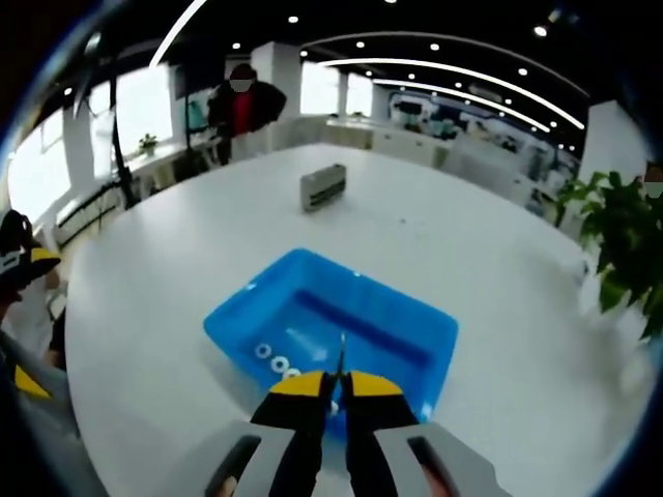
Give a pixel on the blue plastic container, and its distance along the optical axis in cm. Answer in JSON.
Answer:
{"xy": [420, 337], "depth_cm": 18.1}

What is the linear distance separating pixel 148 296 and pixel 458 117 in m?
5.496

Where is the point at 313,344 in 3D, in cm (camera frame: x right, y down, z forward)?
(-2.0, 7.6, 19.6)

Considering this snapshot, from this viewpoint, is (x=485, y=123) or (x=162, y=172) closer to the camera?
(x=162, y=172)

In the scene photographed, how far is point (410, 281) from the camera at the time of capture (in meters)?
0.273

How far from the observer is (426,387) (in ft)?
0.436

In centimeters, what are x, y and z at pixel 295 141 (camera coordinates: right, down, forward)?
(-32.1, -100.8, 159.6)

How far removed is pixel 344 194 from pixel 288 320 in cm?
34.6

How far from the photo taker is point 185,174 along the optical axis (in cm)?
183.8

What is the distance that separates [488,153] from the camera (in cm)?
106.4

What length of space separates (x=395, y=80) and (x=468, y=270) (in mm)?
6211

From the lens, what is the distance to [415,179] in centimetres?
62.5

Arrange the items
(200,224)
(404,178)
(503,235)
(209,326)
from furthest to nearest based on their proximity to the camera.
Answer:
(404,178)
(503,235)
(200,224)
(209,326)

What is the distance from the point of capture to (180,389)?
14.1 centimetres

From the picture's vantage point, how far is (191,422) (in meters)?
0.120

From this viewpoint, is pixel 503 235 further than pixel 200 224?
Yes

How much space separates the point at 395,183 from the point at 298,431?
60.7cm

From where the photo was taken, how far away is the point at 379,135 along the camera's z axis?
2.266 meters
